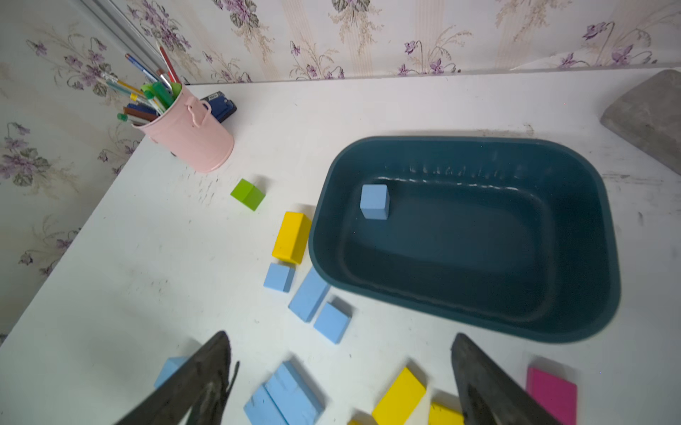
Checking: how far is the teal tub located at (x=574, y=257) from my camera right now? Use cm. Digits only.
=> 20.8
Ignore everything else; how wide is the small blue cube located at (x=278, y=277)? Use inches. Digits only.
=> 1.4
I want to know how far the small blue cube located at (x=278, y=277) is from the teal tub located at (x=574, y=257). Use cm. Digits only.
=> 29.9
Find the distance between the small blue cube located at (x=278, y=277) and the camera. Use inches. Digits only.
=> 11.8
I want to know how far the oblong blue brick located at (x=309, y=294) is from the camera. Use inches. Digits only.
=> 11.0
